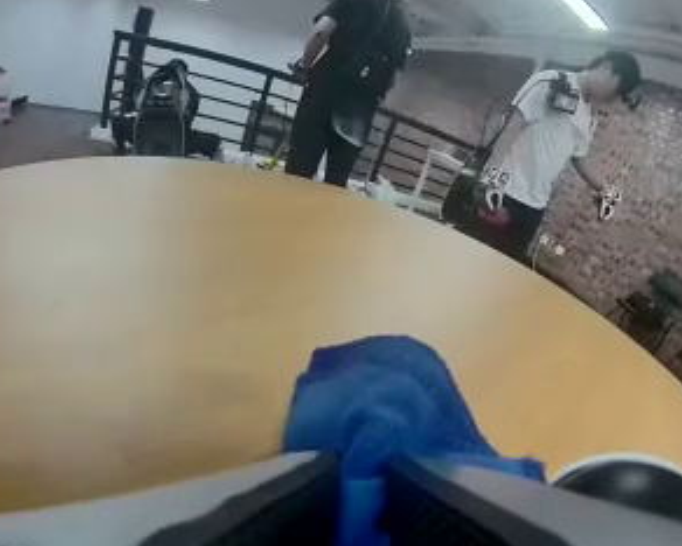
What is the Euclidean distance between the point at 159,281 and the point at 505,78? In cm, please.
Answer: The actual distance between the point at 159,281 and the point at 505,78 is close to 488.5 cm.
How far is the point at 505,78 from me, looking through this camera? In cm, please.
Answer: From where the picture was taken, the point at 505,78 is about 384.5 cm away.
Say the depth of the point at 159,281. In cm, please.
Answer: From the lens, the point at 159,281 is about 24.4 cm away.
